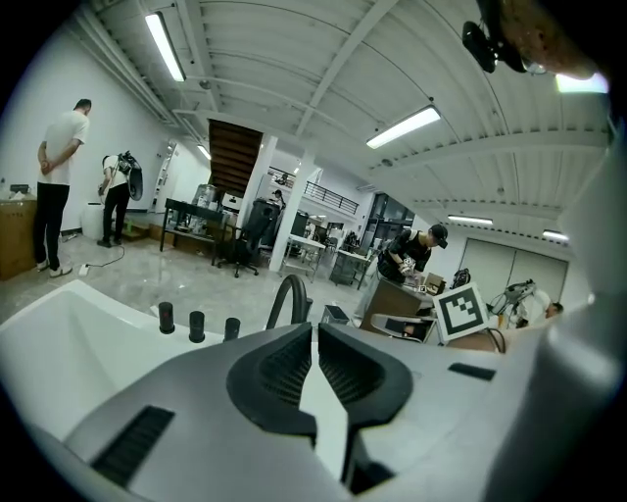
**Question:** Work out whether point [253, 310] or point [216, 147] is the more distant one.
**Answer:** point [216, 147]

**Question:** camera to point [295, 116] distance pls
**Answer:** 7 ft

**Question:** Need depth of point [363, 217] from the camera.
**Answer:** 17 ft

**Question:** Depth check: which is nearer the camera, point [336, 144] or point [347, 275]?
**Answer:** point [336, 144]

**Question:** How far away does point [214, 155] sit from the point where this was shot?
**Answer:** 10 ft

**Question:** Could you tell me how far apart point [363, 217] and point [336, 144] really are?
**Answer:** 10 ft

